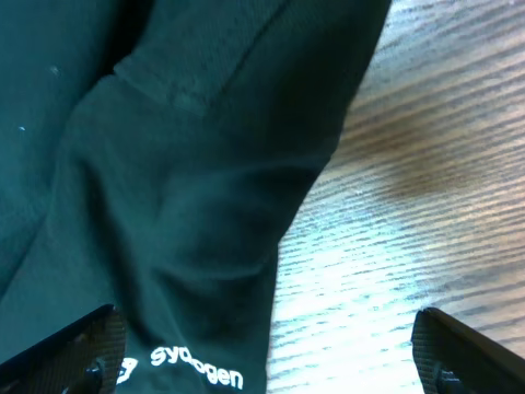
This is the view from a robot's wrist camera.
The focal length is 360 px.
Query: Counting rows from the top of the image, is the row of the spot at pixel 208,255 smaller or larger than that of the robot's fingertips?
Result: Smaller.
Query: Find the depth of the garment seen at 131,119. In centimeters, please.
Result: 12.8 centimeters.
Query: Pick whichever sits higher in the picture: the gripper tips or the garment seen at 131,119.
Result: The garment seen at 131,119.
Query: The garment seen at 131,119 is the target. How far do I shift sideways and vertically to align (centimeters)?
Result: Left: 5.0 centimeters, up: 4.3 centimeters.
